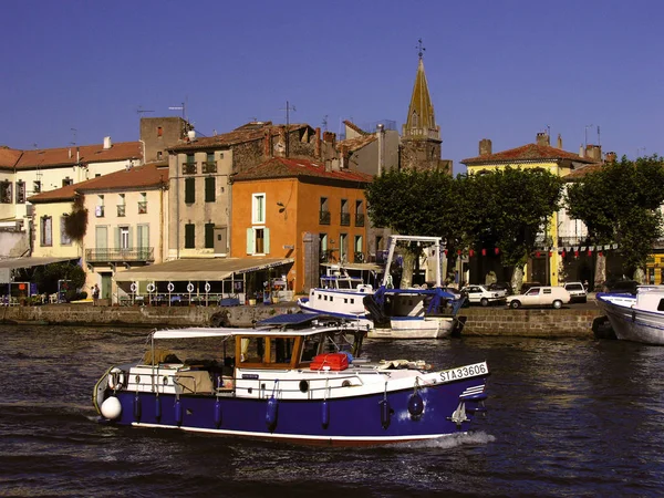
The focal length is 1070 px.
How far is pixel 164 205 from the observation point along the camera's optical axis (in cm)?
7725

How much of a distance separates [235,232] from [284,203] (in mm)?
4719

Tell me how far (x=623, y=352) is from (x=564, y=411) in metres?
16.7

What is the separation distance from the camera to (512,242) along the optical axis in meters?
69.6

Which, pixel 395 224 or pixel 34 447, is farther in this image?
pixel 395 224

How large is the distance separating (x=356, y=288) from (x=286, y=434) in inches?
1429

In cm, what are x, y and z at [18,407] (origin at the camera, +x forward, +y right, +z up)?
(3356, -985, -499)

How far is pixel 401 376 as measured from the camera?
26484 mm

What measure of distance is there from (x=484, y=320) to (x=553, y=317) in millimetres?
3840

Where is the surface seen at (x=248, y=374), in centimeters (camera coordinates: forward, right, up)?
(2750, -215, -323)

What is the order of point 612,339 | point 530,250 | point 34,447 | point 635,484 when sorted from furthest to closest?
point 530,250
point 612,339
point 34,447
point 635,484

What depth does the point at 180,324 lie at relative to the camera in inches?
2542

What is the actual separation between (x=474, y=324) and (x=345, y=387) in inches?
1327

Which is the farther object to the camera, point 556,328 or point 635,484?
point 556,328

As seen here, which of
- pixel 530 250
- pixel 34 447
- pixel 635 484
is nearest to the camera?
pixel 635 484

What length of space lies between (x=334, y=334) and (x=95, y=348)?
2658 cm

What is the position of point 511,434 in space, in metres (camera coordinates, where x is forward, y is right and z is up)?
(28.81, 4.85, -5.00)

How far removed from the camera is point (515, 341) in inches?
2159

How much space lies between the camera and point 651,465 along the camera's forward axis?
84.4 ft

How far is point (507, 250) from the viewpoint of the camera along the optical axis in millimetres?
69250

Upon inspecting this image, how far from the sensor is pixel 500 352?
4850 centimetres

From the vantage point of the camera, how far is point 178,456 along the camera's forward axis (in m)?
26.8

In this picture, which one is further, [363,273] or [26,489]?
[363,273]
